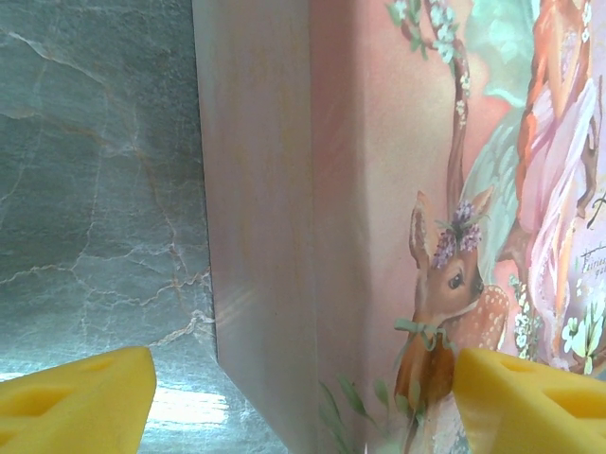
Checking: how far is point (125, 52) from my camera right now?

115 millimeters

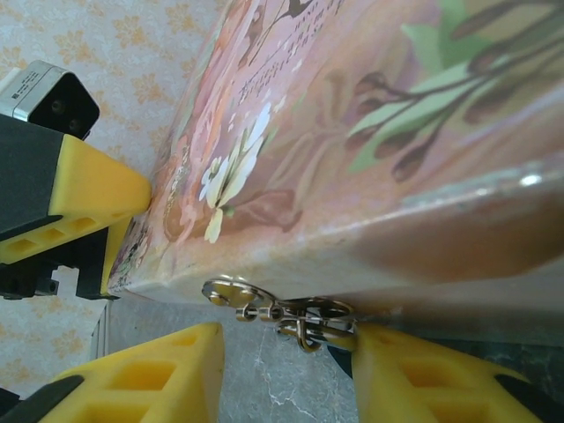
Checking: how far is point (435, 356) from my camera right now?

72 millimeters

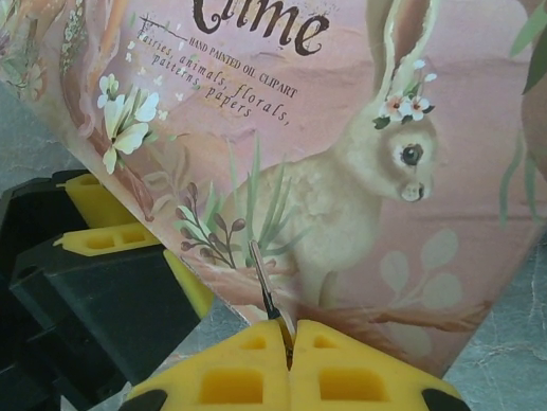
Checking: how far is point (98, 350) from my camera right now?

152 millimeters

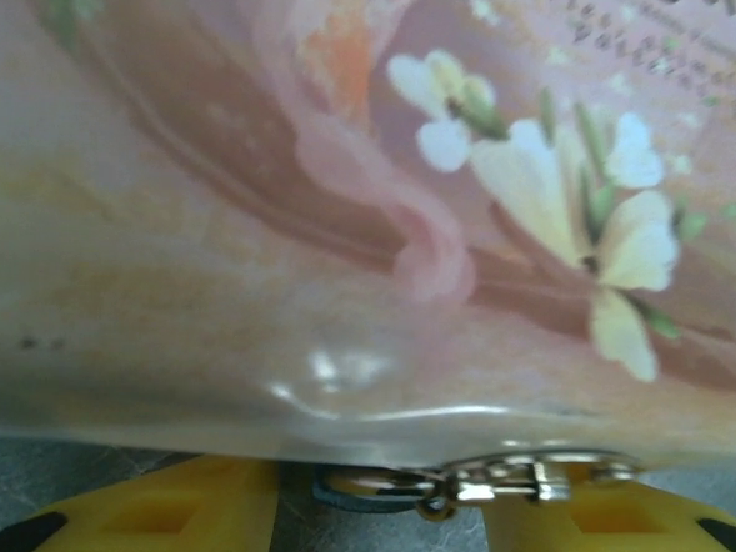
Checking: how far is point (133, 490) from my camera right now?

71 millimeters

